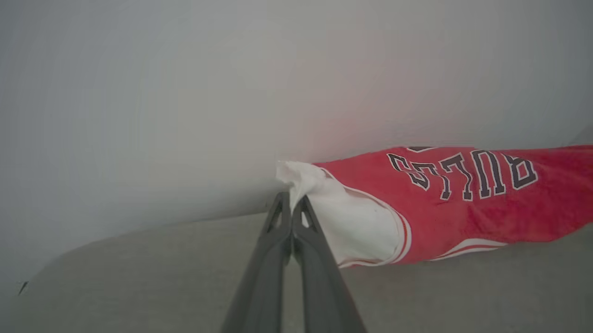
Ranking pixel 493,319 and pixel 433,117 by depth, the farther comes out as pixel 433,117.
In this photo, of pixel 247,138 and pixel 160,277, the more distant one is pixel 247,138.
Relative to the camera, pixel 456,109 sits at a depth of 320 mm.
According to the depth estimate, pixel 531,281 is 208 mm from the camera.
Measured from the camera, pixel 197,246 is 248 mm away.
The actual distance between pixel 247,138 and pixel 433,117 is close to 268 mm.
